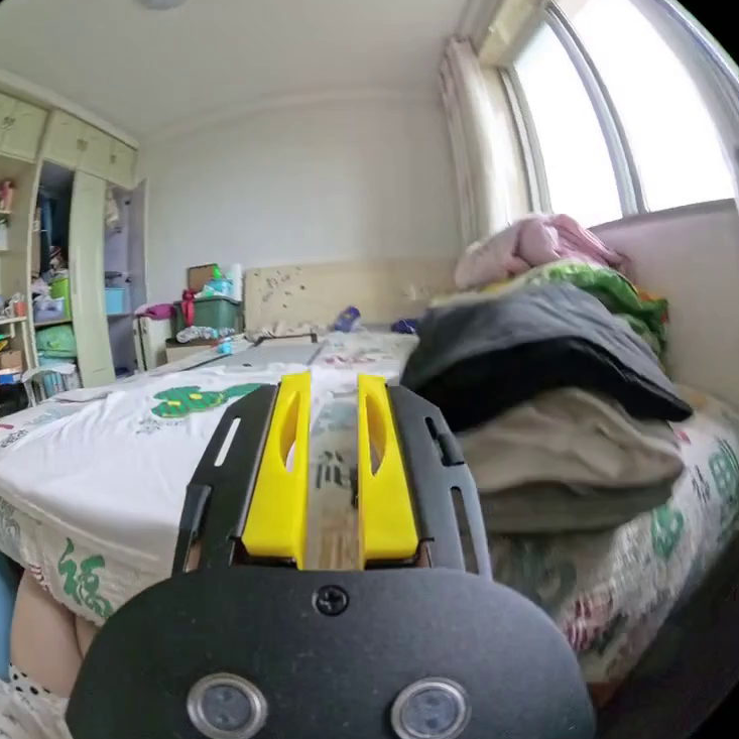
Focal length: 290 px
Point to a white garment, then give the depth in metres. x=103, y=461, 0.30 meters
